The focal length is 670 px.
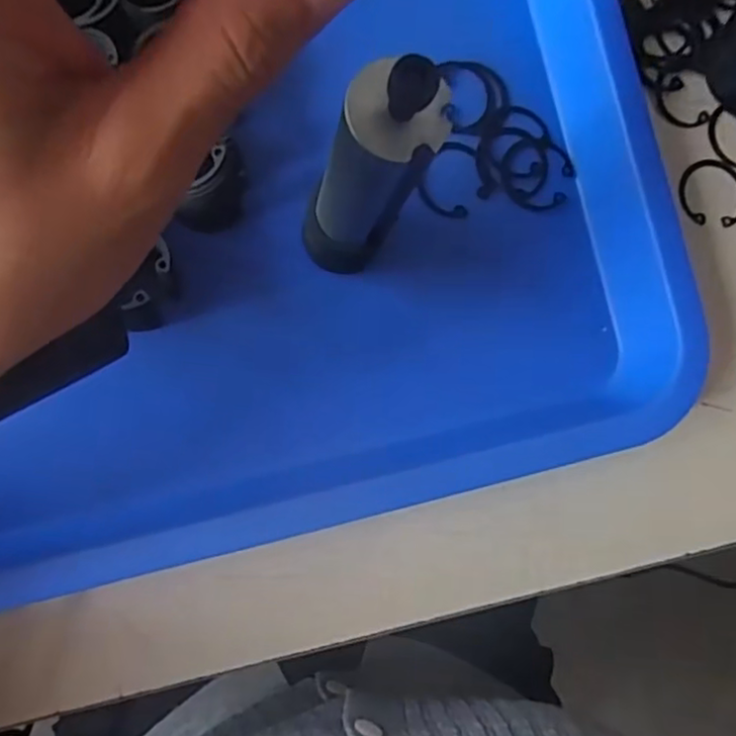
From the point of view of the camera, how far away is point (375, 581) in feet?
0.980

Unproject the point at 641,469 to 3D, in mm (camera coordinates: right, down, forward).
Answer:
(132, 49, 327)

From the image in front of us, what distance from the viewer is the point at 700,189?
341mm

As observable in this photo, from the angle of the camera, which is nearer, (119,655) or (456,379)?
(119,655)

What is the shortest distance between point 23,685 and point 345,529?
14.6 cm

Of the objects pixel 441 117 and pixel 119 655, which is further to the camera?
pixel 119 655

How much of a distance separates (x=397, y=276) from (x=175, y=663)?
7.71 inches

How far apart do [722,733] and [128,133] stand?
4.782 ft

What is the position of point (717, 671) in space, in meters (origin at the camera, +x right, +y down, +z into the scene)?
(0.635, 0.552, 1.238)

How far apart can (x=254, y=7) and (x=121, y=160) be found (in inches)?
1.41

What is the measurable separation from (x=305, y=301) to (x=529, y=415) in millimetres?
117

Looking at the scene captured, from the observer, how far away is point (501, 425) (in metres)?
0.315

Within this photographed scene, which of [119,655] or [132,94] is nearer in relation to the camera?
[132,94]

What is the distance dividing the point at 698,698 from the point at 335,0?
1450mm

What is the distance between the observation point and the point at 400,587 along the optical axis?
0.985 ft

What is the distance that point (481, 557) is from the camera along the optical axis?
1.007 ft

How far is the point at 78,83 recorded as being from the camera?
0.360 feet

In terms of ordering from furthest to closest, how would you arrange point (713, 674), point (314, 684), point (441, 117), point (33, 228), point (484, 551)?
point (713, 674), point (314, 684), point (484, 551), point (441, 117), point (33, 228)

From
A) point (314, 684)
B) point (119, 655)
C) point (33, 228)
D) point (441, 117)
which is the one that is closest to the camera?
point (33, 228)

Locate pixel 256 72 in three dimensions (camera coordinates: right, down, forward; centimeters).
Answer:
(-2.0, -5.3, 11.9)

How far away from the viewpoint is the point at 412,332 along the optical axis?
32.0cm

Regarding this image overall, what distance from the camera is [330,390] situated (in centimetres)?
31.4

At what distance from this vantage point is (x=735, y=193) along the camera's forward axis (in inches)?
13.49
